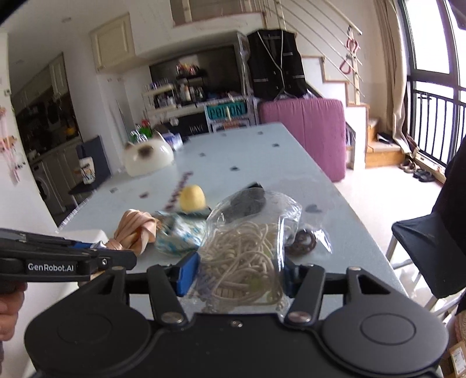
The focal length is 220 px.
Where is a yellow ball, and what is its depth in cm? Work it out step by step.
Pixel: (191, 200)
Opposite edges: (179, 201), (204, 195)
Span in pixels = sqrt((204 - 179)^2 + (201 - 195)^2) = 26 px
True span ≈ 5.1 cm
Distance from the camera = focal length * true span / span in pixels = 220 * 5.1 / 26 = 43.2 cm
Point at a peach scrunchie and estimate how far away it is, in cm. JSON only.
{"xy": [136, 228], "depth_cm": 19.2}
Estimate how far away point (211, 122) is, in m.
1.875
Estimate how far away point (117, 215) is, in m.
0.466
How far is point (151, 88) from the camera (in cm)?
182.8
